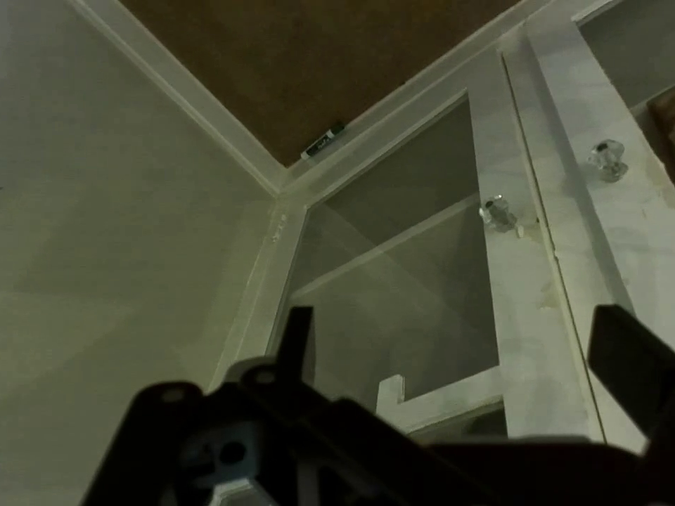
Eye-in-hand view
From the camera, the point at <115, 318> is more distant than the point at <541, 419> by 34 centimetres.
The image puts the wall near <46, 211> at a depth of 69 centimetres.
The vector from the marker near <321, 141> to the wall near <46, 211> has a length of 54 centimetres.
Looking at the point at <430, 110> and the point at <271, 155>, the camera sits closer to the point at <430, 110>.
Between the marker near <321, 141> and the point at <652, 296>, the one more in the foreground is the point at <652, 296>.
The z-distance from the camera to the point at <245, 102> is 104 centimetres.
